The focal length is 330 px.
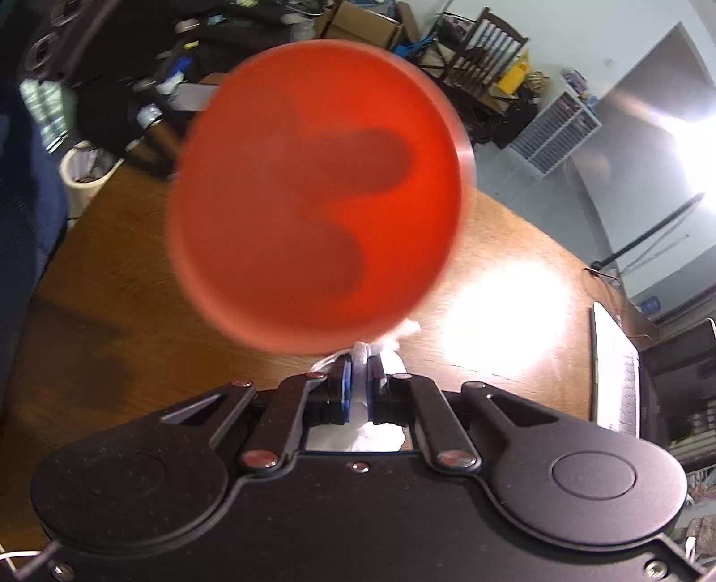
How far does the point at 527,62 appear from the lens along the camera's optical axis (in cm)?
200.8

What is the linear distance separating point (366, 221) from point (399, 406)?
0.09 meters

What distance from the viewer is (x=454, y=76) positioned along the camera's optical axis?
2.10m

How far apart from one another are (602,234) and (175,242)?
4.11 meters

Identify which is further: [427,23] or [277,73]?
[427,23]

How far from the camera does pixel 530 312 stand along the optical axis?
1.429ft

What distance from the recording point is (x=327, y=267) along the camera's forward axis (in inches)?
6.15

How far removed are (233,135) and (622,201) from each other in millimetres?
4100

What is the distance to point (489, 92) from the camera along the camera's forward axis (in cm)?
215.4

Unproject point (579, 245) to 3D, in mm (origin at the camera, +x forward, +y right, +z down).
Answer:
(2663, 2134, -367)

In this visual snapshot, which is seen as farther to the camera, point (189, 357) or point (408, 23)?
point (408, 23)

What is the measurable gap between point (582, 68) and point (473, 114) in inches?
56.06

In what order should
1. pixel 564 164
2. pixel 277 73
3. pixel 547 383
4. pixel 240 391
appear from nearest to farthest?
pixel 240 391, pixel 277 73, pixel 547 383, pixel 564 164

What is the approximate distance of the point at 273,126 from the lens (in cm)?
13.7

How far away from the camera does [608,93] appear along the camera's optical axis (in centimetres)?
230.8

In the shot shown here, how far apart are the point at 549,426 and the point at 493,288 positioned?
1.268ft

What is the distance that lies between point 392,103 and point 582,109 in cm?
329.0

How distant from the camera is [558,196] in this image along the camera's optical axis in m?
2.94

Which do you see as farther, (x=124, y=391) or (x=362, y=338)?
(x=124, y=391)

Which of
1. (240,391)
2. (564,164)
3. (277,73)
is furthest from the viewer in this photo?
(564,164)

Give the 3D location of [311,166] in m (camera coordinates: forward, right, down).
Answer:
(0.147, -0.020, -0.054)

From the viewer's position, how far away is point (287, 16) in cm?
13.7

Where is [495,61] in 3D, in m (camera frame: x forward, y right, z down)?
(2.031, 1.093, -1.746)
